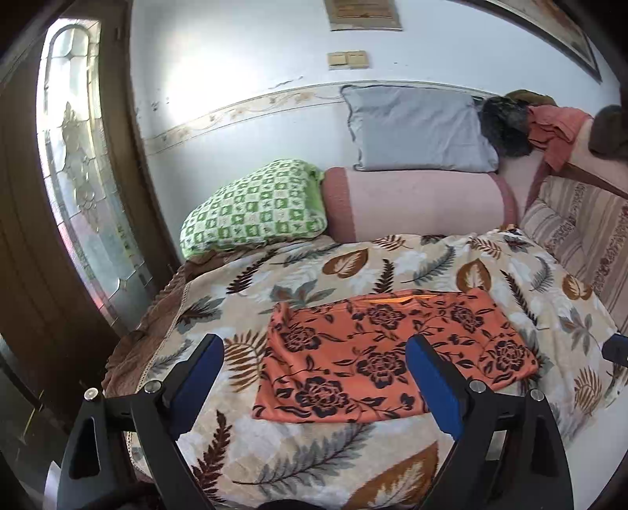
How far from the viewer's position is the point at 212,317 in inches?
21.10

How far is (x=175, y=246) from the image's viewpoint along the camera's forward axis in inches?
45.41

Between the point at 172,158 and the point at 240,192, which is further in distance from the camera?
the point at 172,158

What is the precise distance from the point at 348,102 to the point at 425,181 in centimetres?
42.6

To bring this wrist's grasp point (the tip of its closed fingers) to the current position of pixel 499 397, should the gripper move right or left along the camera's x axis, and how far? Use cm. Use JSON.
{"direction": "right", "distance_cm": 6.5}

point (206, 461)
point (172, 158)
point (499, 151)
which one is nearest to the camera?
point (206, 461)

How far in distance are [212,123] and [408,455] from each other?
127.9 centimetres

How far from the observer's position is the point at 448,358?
31.7 cm

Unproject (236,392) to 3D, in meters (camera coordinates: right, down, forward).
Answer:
(-0.128, 0.205, 0.350)

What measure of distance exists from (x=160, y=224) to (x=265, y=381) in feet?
3.59

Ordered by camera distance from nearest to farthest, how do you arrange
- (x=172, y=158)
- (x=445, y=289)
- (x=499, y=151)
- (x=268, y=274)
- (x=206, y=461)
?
1. (x=206, y=461)
2. (x=445, y=289)
3. (x=268, y=274)
4. (x=499, y=151)
5. (x=172, y=158)

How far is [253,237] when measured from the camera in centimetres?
72.8

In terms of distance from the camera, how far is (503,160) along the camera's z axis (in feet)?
2.52

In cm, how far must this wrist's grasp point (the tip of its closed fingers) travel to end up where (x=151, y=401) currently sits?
9.1

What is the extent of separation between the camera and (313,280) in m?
0.62

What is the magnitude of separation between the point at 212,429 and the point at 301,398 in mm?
157

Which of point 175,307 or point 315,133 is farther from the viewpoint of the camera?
point 315,133

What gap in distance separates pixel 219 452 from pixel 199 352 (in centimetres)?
30.6

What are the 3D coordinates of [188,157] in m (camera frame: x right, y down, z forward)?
(-0.613, -0.551, 0.974)

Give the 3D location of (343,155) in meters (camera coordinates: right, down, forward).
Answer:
(0.128, -0.488, 0.939)

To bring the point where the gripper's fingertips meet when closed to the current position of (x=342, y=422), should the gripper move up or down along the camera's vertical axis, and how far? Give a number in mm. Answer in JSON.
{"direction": "down", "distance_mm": 168}

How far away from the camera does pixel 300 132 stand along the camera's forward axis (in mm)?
904

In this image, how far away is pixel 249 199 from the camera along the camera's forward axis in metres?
0.74

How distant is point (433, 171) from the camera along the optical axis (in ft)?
2.56

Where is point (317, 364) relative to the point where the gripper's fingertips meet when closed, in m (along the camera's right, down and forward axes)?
(0.007, 0.113, 0.226)

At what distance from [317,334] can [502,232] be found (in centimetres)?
80.4

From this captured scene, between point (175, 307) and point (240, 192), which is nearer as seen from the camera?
point (175, 307)
